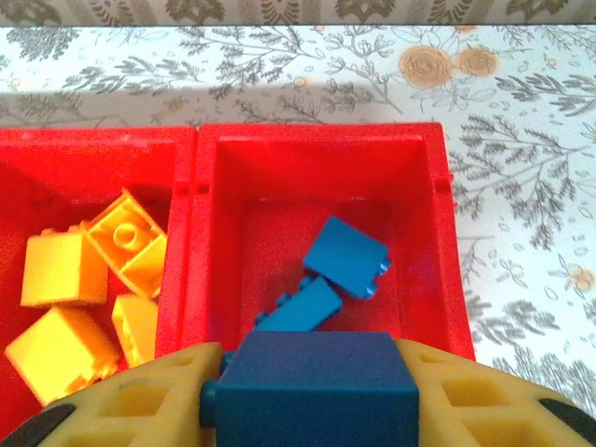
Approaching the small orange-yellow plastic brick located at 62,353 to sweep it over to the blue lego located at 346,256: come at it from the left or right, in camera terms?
Left
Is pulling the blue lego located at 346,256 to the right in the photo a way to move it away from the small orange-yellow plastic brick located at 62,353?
Yes
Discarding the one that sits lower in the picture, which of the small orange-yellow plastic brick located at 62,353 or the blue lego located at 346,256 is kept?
The blue lego
